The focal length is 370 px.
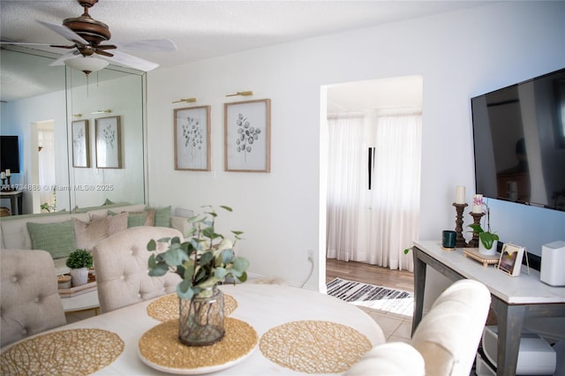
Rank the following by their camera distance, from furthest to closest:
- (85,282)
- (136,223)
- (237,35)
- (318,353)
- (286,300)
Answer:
(136,223) > (237,35) > (85,282) > (286,300) > (318,353)

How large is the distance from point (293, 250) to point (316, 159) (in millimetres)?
953

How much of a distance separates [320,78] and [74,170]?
9.38 feet

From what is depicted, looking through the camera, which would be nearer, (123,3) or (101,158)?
(123,3)

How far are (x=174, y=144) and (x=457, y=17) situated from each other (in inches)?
133

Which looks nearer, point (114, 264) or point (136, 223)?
point (114, 264)

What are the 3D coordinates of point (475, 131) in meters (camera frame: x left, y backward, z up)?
(-1.40, -2.65, 0.41)

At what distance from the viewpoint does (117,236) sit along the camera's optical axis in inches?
69.1

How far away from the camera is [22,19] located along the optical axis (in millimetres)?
3018

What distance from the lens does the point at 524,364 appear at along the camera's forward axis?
1.94 meters

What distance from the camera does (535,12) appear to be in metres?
2.52

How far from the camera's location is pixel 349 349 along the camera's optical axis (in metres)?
1.19

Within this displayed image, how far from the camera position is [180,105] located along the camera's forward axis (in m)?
4.57

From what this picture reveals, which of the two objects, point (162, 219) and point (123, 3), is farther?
point (162, 219)

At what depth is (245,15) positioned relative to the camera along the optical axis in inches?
116

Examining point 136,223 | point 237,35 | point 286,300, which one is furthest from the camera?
point 136,223

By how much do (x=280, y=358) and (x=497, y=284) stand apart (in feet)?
4.06

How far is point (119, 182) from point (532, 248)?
14.1 ft

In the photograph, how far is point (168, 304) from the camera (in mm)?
1564

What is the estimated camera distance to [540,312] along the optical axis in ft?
5.32

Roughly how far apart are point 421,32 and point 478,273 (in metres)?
1.98

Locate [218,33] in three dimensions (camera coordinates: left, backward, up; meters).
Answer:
(0.59, -3.38, 1.44)

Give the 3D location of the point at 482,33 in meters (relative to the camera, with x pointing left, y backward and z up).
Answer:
(-1.49, -2.71, 1.14)
